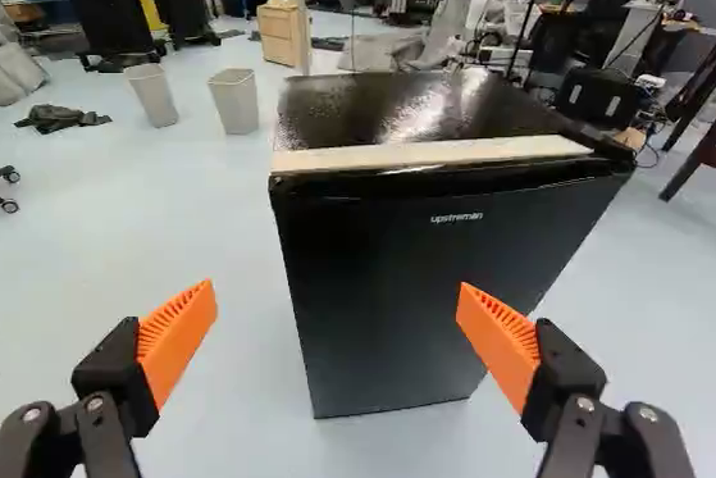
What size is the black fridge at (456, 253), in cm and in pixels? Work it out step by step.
True size ≈ 84.2 cm
Endpoints: (446, 73), (464, 396)
Size in the image = sqrt((464 - 446)^2 + (396 - 73)^2) = 324 px
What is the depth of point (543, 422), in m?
0.109
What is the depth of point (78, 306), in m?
1.148
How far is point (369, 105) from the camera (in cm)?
53.8
